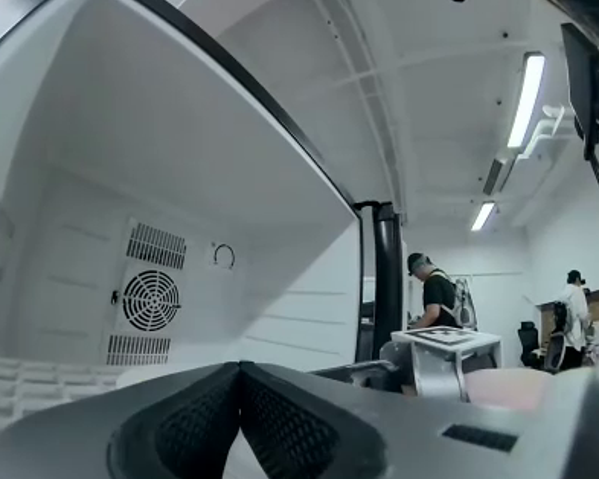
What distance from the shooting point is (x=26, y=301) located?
0.116 metres

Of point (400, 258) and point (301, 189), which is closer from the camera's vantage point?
point (301, 189)

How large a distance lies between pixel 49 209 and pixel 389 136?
3.536 meters

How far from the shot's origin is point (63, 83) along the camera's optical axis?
80mm

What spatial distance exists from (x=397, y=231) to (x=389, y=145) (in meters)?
3.362

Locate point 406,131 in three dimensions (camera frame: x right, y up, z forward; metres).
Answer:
(1.463, 1.407, 2.972)

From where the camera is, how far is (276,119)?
175 mm

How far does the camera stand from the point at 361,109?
2.682 meters

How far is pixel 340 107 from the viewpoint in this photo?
267.9 cm

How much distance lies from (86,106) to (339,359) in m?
0.374

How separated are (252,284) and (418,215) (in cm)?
545.2

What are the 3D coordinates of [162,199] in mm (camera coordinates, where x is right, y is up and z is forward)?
(-172, 55, 257)

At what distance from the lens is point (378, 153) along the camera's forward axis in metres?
3.383

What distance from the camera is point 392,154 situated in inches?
133.38

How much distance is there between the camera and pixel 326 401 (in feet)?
0.227

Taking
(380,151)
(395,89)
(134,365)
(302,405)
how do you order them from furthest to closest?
1. (380,151)
2. (395,89)
3. (134,365)
4. (302,405)

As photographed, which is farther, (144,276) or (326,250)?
(326,250)

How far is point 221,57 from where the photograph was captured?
12.5 cm

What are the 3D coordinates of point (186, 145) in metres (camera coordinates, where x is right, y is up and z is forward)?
(-0.094, 0.084, 0.176)

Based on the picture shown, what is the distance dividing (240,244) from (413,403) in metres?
0.361

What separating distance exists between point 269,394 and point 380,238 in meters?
0.290

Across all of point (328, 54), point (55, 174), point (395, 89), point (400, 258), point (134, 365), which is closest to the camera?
point (55, 174)

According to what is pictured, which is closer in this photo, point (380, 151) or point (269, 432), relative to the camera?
point (269, 432)
